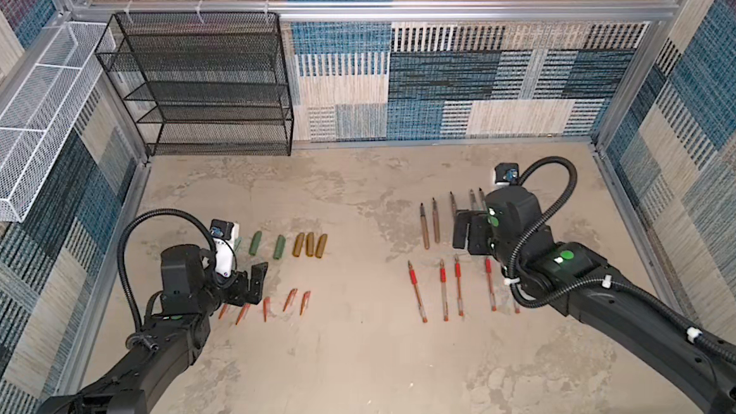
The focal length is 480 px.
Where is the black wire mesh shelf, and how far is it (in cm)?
(195, 83), 111.3 cm
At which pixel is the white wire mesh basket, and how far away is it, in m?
(2, 177), 0.719 m
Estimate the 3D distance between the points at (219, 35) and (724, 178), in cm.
101.1
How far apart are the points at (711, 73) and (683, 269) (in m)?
0.39
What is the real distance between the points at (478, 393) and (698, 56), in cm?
75.4
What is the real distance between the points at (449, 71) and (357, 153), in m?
0.30
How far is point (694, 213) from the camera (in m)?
0.94
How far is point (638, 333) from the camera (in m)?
0.51
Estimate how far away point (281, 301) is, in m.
0.96
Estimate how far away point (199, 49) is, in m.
1.04
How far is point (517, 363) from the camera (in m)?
0.88
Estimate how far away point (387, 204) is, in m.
1.11
